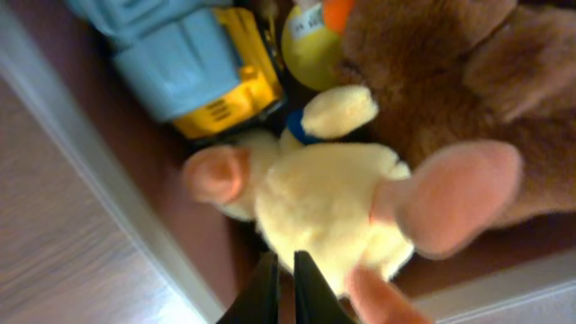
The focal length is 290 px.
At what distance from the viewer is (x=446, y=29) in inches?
3.96

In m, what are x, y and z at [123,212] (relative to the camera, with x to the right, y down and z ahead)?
(-0.059, 0.018, 0.104)

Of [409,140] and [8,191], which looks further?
[8,191]

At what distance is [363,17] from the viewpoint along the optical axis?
112mm

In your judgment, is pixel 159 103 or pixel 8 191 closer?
pixel 159 103

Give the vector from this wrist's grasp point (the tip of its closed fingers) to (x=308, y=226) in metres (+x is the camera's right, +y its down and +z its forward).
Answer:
(0.008, -0.011, 0.012)

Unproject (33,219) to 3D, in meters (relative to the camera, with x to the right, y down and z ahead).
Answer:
(-0.190, 0.042, 0.215)

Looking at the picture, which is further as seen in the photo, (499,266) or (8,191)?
(8,191)

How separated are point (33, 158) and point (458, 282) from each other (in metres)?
0.262

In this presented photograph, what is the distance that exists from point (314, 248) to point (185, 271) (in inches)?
2.09

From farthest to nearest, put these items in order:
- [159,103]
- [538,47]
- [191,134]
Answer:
[191,134] > [159,103] > [538,47]

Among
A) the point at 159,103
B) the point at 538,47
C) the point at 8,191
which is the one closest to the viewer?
the point at 538,47

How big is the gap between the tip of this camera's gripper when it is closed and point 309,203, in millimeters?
24

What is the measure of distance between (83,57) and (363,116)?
4.32 inches

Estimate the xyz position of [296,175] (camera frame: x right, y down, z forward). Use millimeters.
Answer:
(3, 5, 116)

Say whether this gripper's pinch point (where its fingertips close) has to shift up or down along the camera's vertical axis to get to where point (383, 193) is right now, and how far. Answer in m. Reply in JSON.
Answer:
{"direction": "up", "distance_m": 0.024}

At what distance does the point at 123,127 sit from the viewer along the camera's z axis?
0.116 meters

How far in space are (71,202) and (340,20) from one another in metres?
0.218

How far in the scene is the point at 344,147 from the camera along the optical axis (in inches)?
4.58

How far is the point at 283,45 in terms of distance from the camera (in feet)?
0.486

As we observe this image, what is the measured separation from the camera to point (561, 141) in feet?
0.276

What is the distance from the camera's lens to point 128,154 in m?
0.113

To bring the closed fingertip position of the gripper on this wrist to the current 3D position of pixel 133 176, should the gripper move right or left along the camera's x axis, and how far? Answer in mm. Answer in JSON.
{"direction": "left", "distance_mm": 58}

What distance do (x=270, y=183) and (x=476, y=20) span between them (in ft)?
0.308

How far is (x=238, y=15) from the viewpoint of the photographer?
118 mm

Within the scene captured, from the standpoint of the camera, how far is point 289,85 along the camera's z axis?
0.163m

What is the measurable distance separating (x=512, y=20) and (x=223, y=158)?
0.116 metres
